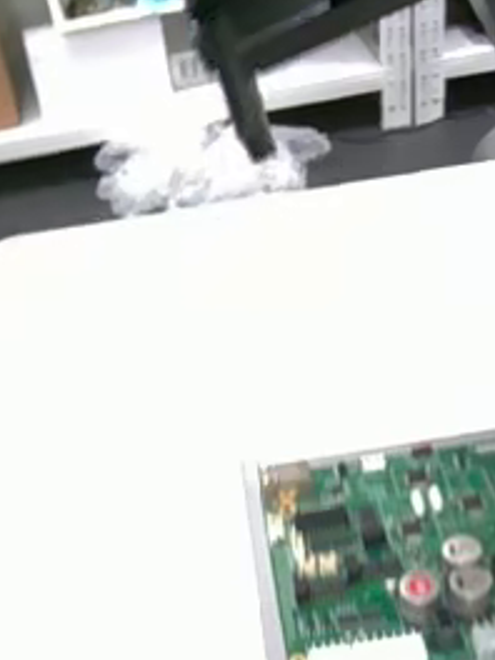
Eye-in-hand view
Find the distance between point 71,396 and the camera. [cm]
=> I'd say 90.1cm.
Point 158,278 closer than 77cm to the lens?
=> no
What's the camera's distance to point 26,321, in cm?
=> Point 26,321 sits about 102.4cm away.
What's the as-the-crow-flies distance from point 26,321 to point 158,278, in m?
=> They're about 0.149m apart.
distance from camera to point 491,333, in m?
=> The depth is 0.904m.
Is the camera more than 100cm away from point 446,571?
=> no
